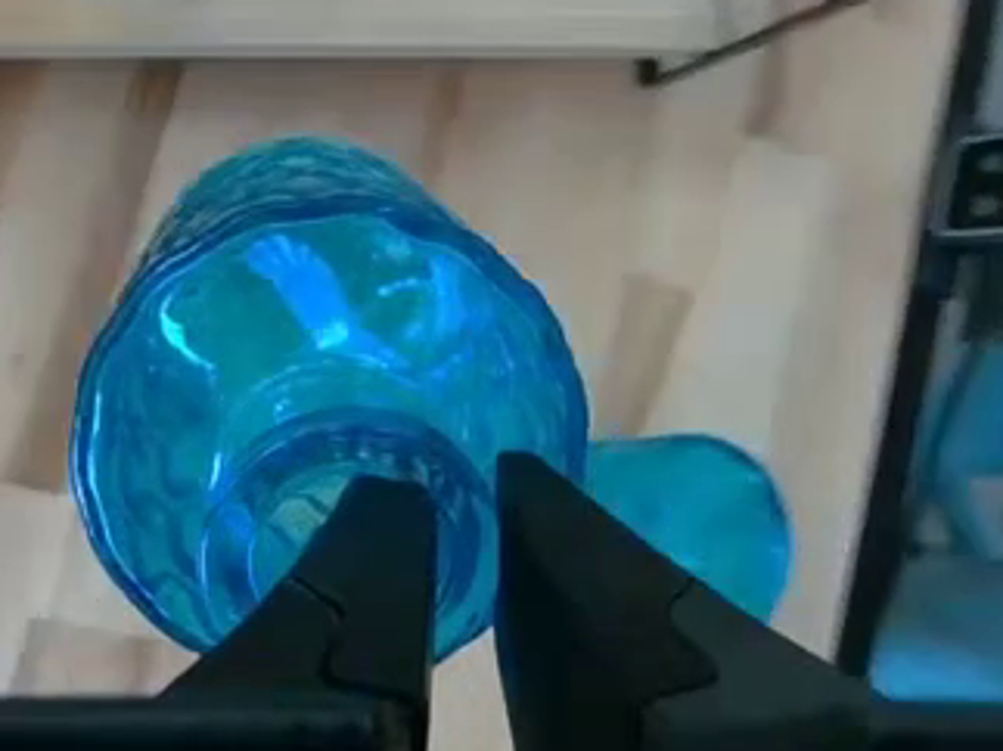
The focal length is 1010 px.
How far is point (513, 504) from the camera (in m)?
0.091
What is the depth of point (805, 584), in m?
0.416
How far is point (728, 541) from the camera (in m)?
0.300
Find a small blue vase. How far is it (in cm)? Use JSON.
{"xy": [327, 349], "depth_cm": 11.3}
